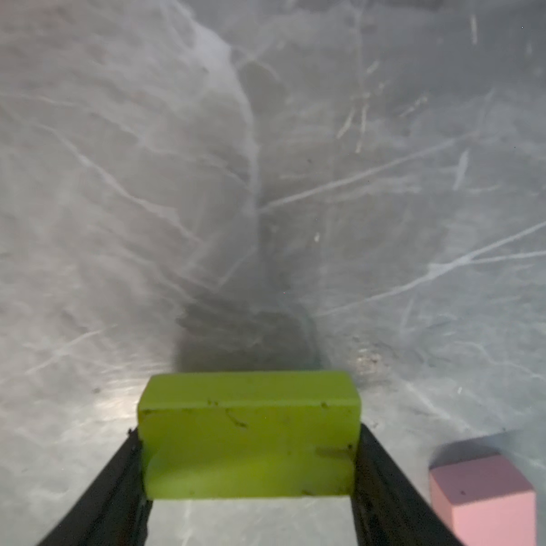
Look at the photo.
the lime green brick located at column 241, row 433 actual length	6 centimetres
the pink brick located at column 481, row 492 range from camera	11 centimetres
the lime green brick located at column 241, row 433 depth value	8 centimetres
